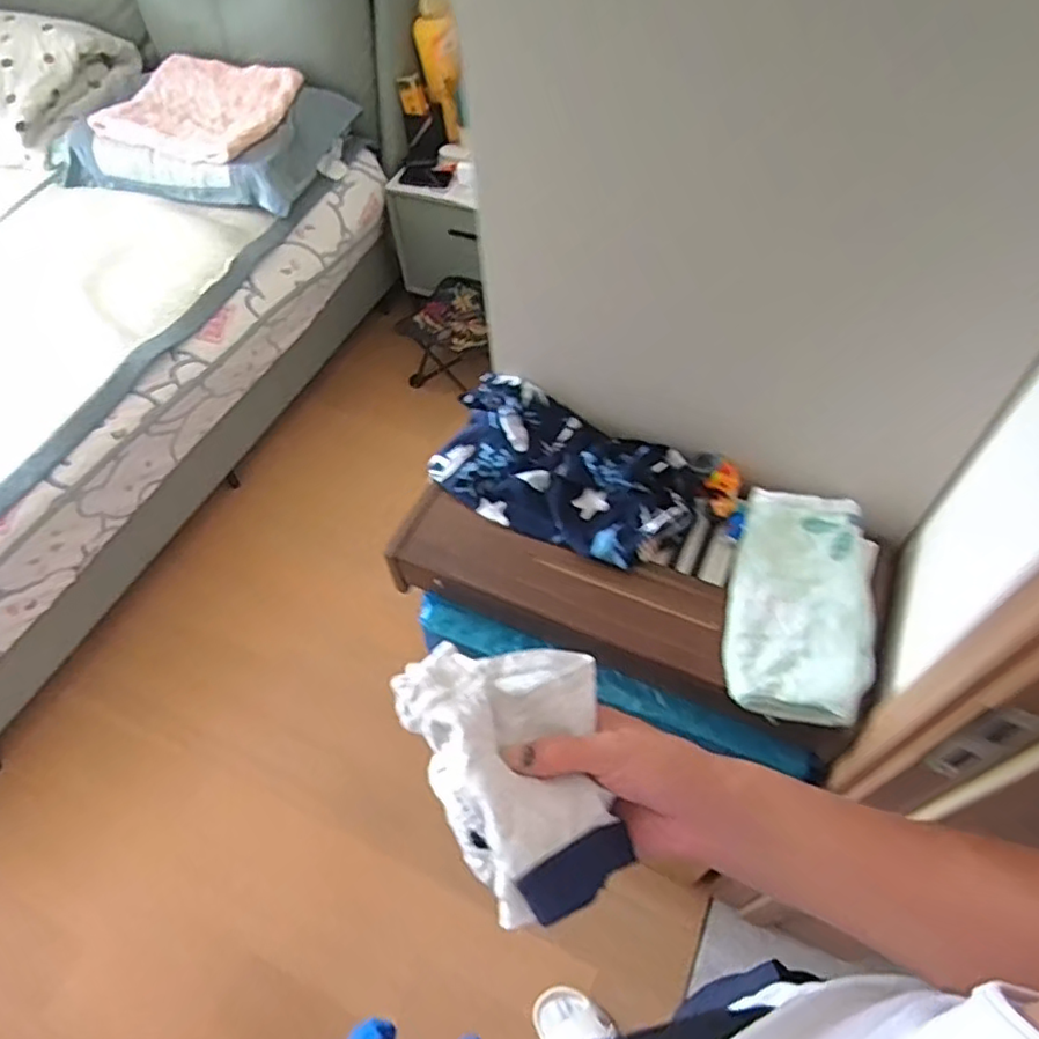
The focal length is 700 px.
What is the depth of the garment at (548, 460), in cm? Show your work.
Edges: (460, 429), (685, 533)
Real size ≈ 31.5 cm
Size in the image = √((685 - 460)² + (533 - 429)²) = 248 px
Distance from the camera = focal length × real size / size in the image = 700 × 31.5 / 248 = 88.9 cm
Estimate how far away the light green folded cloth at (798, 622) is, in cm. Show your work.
Edges: (798, 493), (798, 722)
Real size ≈ 25.6 cm
Size in the image = 722 - 493 = 229 px
Distance from the camera = focal length × real size / size in the image = 700 × 25.6 / 229 = 78.3 cm
